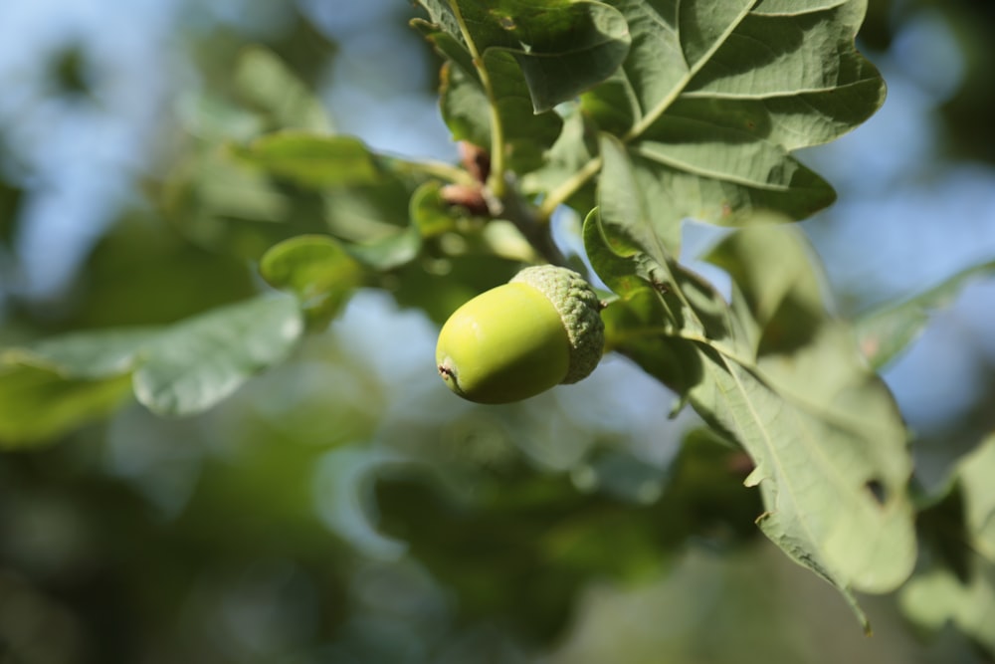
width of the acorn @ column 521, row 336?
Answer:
0.6 inches.
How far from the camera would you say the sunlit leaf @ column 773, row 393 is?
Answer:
7.5 inches.
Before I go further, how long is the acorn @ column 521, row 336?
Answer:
1.0 inches.
